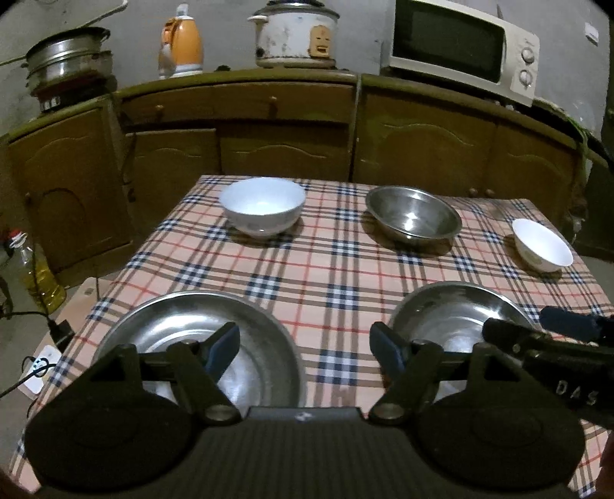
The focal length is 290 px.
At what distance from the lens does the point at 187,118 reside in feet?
2.283

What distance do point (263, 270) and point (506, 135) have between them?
0.726 meters

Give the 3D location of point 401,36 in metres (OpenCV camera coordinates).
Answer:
(0.252, -0.595, 0.550)

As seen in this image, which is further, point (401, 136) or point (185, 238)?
point (401, 136)

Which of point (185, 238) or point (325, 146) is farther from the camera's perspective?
point (325, 146)

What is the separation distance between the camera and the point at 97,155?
727 mm

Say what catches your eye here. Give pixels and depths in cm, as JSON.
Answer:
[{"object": "small white bowl", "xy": [541, 243], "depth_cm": 43.8}, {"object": "plaid table", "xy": [334, 268], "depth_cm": 39.3}, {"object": "steel bowl", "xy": [413, 218], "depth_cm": 49.0}, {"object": "orange kettle", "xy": [182, 46], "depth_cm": 65.3}, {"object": "rice cooker", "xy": [295, 34], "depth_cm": 64.0}, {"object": "microwave", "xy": [464, 46], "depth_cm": 51.8}]

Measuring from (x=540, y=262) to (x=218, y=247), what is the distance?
54.1 cm

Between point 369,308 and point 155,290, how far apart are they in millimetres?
272

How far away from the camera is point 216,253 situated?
404mm

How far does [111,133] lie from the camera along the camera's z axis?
726 millimetres

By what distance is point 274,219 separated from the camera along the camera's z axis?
0.377m

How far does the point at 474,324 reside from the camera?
0.314 meters

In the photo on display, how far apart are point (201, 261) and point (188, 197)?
21.5 cm

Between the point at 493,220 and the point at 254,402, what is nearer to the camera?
the point at 254,402

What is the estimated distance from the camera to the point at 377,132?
2.181 feet

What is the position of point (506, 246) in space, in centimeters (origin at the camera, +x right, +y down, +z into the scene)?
(39.4, -3.0, 46.2)

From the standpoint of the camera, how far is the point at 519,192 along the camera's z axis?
0.661 meters
